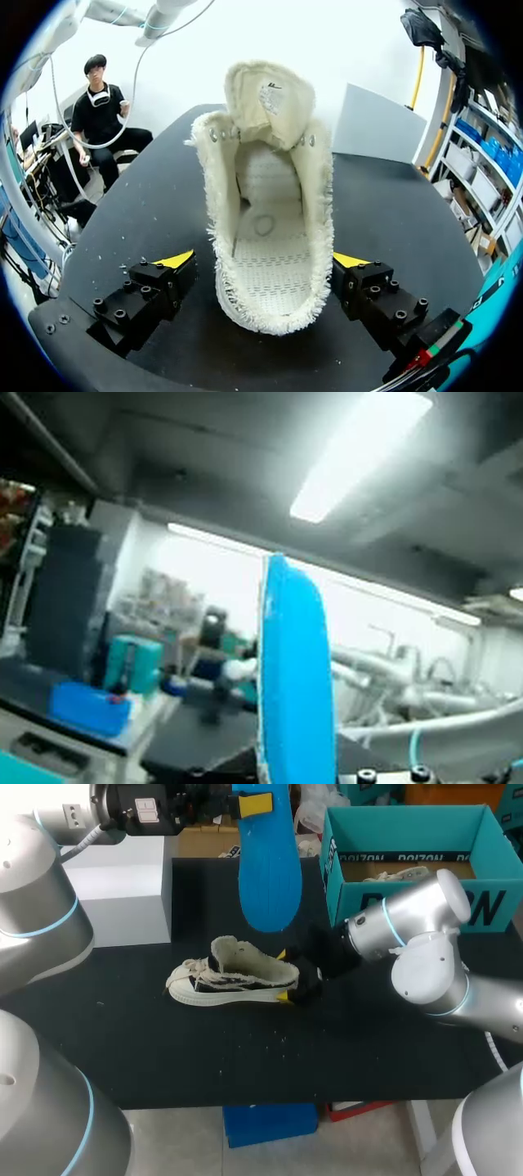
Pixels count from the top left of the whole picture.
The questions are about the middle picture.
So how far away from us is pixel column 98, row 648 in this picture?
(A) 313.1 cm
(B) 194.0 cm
B
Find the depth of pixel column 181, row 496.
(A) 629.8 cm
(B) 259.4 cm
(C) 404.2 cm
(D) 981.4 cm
A
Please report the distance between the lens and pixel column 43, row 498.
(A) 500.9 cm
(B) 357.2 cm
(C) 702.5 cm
B
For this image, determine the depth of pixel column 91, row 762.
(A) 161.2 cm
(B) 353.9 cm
A
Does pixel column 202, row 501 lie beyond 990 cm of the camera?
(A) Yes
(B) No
B
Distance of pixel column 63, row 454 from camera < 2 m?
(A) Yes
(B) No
B
